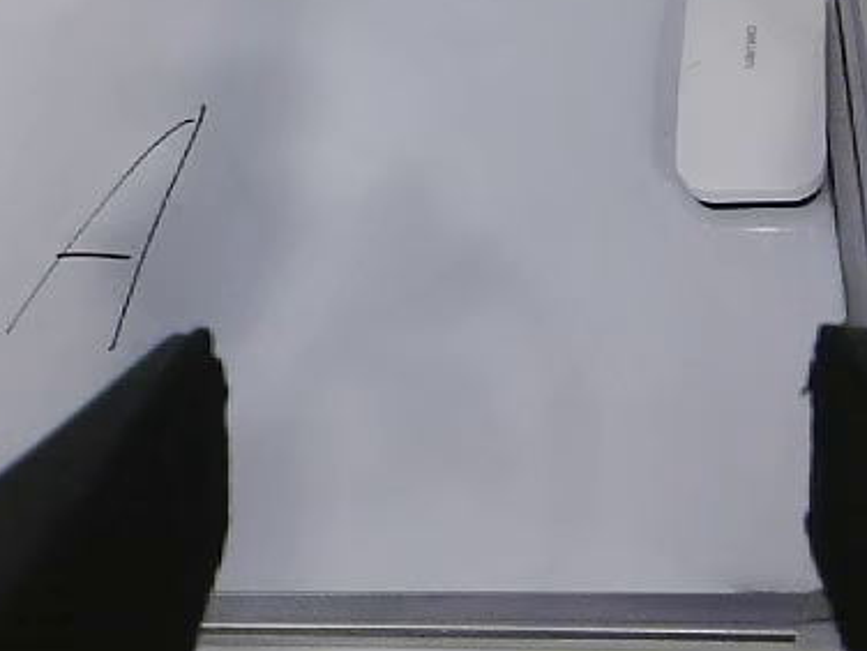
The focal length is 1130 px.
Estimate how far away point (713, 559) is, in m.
0.41
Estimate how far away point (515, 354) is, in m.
0.47
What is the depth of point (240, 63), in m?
0.61
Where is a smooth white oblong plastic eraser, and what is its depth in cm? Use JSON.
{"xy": [750, 111], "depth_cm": 48.3}
